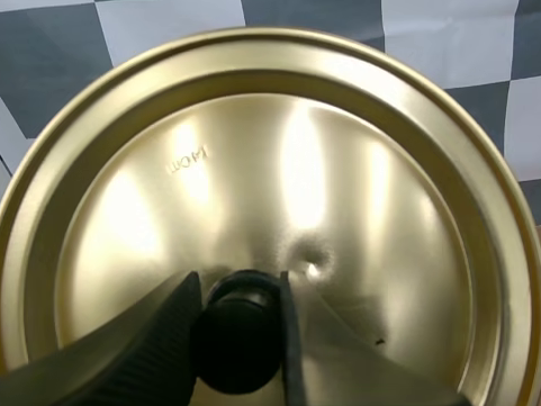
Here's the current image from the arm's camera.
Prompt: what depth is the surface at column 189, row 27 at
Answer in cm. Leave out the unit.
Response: 48.8

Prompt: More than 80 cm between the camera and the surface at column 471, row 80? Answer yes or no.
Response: no

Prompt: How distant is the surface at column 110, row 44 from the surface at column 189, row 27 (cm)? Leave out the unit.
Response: 9.3

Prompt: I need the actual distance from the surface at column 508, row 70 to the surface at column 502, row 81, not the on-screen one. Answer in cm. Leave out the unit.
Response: 1.5

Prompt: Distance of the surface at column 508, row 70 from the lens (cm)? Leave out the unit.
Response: 51.7

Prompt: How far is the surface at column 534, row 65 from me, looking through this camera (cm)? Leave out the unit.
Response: 51.3

